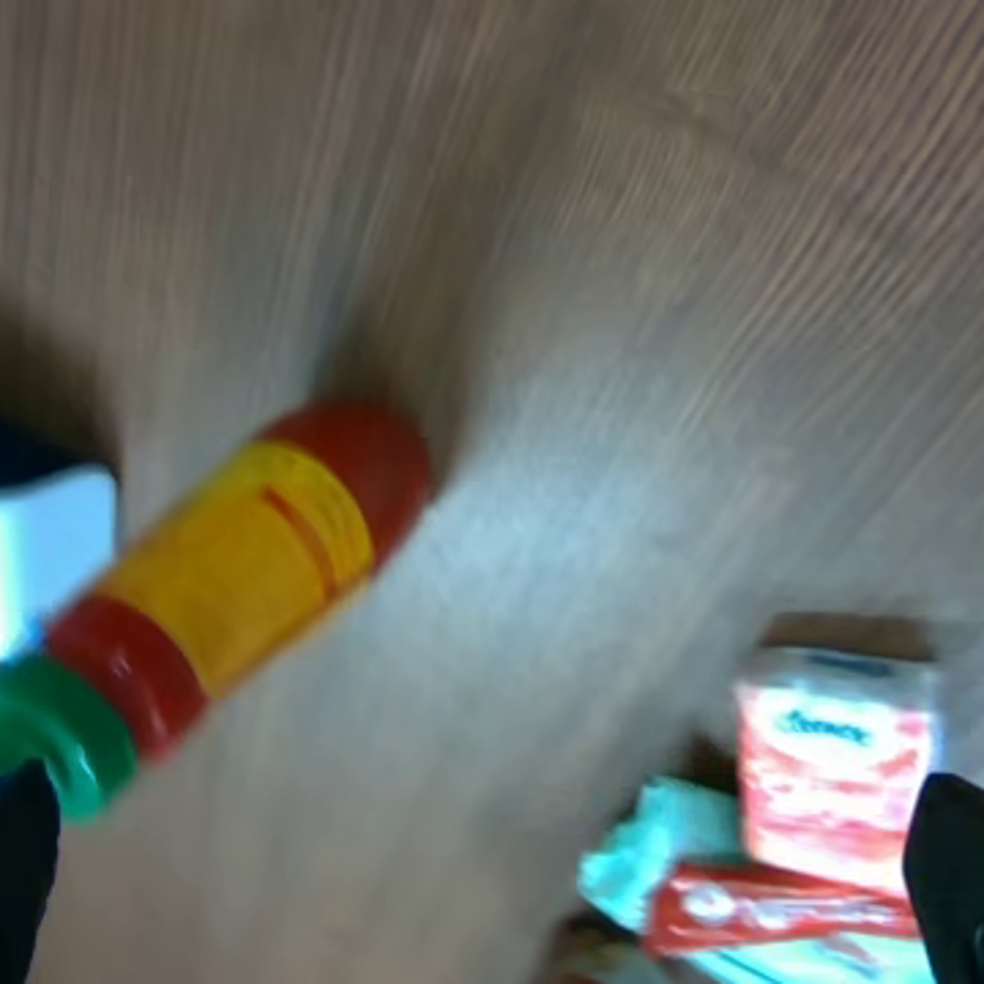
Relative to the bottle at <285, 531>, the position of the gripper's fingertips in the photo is lower.
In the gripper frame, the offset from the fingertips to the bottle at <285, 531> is 5.6 centimetres to the left, 4.3 centimetres down and 14.9 centimetres forward.
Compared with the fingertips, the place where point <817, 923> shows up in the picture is lower.
